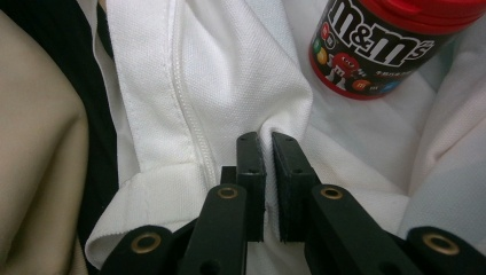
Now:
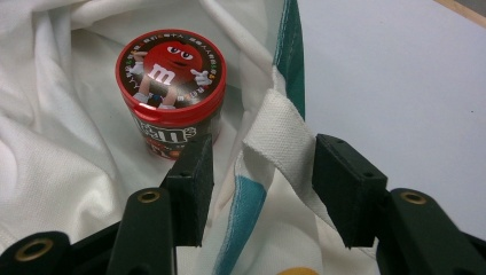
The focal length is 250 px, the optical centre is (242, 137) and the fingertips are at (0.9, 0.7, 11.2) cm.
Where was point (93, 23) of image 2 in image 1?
out of view
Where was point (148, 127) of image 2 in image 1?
[368, 31]
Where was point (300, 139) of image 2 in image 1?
out of view
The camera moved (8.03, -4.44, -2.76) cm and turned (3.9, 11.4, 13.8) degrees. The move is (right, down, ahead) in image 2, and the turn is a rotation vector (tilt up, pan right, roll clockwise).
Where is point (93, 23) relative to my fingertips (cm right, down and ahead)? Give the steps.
Match in image 1: out of view, so can't triangulate
Depth ≈ 22.3 cm
Right of the camera ≈ -13.5 cm
Down from the camera ≈ -10.3 cm
From the fingertips = (right, down, depth) − fingertips = (-13.5, -10.3, 22.3) − (0.9, 0.7, 11.2) = (-14.4, -11.0, 11.1) cm
Would the fingertips close on that exact spot? no
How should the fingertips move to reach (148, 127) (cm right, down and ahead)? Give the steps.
Match in image 1: (368, 31)
Lens distortion: small
Corrected for the turn = (368, 31) rotated by (-3.9, -11.4, -13.8) degrees = (285, 38)
Parallax in x = 285 − 148 = 137 px
Pixels from centre = 285 − 242 = 43 px
Depth = (focal length × move right − pixels from centre × move ahead) / parallax = (250 × 8.03 − 43 × (-2.76)) / 137 = (2007.5 − (-118.68)) / 137 = 2126.18 / 137 = 15.5 cm
Right of the camera = (x − centre x) × depth / focal length = (148 − 242) × 15.5 / 250 = -5.8 cm
Down from the camera = (y − centre y) × depth / focal length = (127 − 137) × 15.5 / 250 = -0.6 cm
From the fingertips = (right, down, depth) − fingertips = (-5.8, -0.6, 15.5) − (0.9, 0.7, 11.2) = (-6.7, -1.3, 4.3) cm
Would the fingertips close on that exact spot? no
